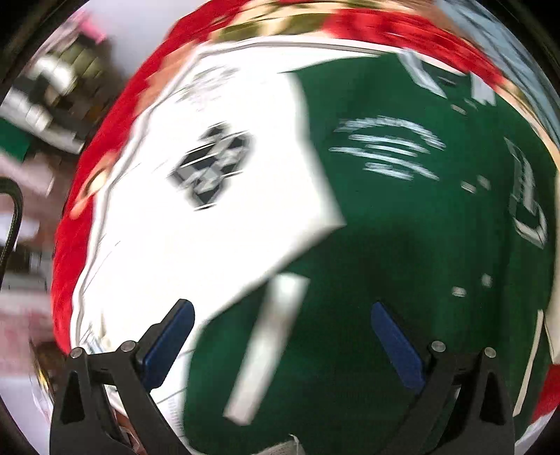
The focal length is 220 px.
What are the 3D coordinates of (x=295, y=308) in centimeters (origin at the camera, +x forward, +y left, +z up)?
(20.9, -1.3, -7.3)

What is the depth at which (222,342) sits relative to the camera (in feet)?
0.707

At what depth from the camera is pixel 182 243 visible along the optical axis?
26.0 centimetres

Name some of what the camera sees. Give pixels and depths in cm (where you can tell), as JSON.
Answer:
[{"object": "red blanket", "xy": [70, 245]}, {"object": "cream sleeve", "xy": [210, 210], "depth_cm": 26.0}, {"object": "green jacket", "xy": [403, 263], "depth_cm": 19.5}]

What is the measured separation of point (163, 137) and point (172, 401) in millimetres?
442

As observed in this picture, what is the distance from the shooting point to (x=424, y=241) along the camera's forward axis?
195 mm

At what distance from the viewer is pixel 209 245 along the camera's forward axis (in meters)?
0.250

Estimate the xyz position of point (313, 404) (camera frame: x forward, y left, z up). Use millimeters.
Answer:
(173, -34, -179)

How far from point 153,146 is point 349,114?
341 millimetres

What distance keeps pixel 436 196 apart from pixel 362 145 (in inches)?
4.31

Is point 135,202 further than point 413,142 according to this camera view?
Yes

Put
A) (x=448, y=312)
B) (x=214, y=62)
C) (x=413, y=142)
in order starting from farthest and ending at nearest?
(x=214, y=62) > (x=413, y=142) > (x=448, y=312)

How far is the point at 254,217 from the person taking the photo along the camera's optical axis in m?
0.246

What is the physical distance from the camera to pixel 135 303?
0.846 feet

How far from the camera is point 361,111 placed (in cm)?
23.9

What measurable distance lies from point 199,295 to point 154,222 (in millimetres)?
137

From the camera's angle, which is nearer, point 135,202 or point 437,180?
point 437,180

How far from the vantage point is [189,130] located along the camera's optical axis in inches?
12.24
